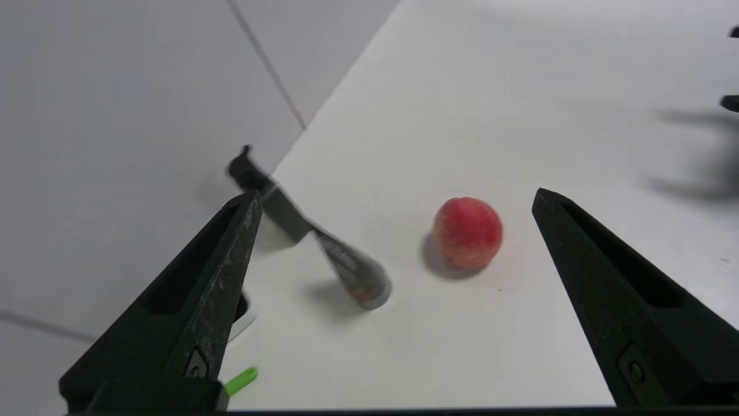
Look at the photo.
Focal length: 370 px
What's the peach's width in metres? -> 0.07 m
Where along the depth axis is the peach, counting from the camera in metres? -> 0.38 m
